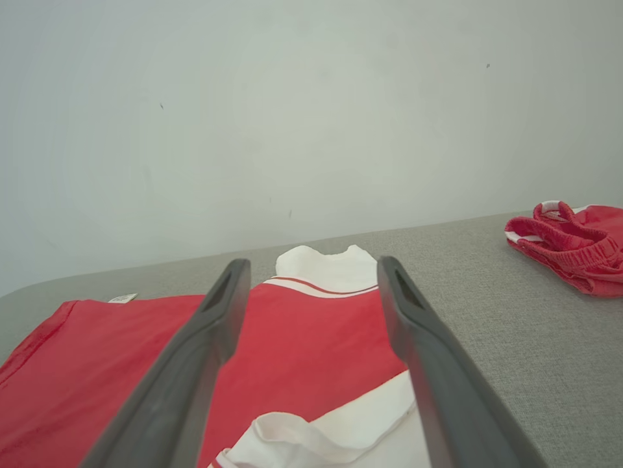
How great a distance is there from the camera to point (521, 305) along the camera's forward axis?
0.266 meters

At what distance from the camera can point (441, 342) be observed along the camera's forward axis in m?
0.072

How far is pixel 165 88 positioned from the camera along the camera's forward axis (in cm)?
59.5

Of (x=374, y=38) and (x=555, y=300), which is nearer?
(x=555, y=300)

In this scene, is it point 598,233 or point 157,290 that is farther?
point 157,290

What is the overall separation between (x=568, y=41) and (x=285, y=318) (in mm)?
611

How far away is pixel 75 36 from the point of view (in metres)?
0.582

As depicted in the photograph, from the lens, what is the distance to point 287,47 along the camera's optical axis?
1.796ft

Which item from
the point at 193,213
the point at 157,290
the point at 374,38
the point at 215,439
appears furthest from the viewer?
the point at 193,213

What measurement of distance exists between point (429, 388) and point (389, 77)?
574 millimetres

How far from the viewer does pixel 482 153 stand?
56.8 centimetres

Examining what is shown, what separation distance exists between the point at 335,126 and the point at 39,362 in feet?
1.745

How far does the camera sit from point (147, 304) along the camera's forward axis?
0.387m

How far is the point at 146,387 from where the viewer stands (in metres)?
0.063

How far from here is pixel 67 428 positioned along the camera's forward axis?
0.243m

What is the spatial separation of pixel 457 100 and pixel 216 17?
42.2 cm

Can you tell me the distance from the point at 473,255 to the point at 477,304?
0.299ft

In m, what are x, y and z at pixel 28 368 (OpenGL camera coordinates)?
(-0.296, -0.140, -0.323)

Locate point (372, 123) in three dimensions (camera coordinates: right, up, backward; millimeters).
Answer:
(109, 195, -574)

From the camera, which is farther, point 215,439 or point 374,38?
point 374,38

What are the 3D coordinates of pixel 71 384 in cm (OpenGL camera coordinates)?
(-22.4, -14.0, -28.7)

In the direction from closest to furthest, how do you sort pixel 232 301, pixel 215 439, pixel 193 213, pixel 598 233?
1. pixel 232 301
2. pixel 215 439
3. pixel 598 233
4. pixel 193 213

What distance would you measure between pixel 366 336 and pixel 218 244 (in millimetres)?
504
